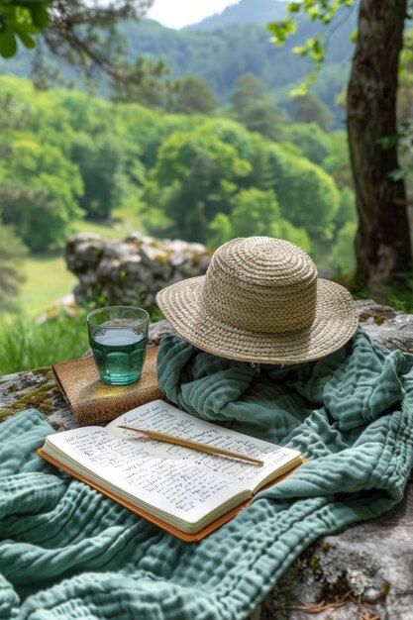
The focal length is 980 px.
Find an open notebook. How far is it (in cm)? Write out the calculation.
Location: (169, 467)
Edge pixels: (39, 450), (298, 464)
Size in the image = sqrt((298 - 39)**2 + (464 - 450)**2) = 259 px
Physical size ~ 29.8 cm
Depth = focal length * physical size / size in the image = 980 * 29.8 / 259 = 112.8 cm
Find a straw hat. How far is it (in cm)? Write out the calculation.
Location: (261, 304)
Edge pixels: (156, 296), (355, 314)
Size in the image = sqrt((355 - 156)**2 + (314 - 296)**2) = 200 px
Physical size ~ 26.0 cm
Depth = focal length * physical size / size in the image = 980 * 26.0 / 200 = 127.4 cm
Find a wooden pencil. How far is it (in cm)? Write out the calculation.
Location: (192, 444)
Edge pixels: (118, 425), (262, 463)
Size in the image = sqrt((262 - 118)**2 + (463 - 425)**2) = 149 px
Physical size ~ 17.9 cm
Depth = focal length * physical size / size in the image = 980 * 17.9 / 149 = 117.7 cm
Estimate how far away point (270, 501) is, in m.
1.077
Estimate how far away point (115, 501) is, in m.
1.093
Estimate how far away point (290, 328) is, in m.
1.287
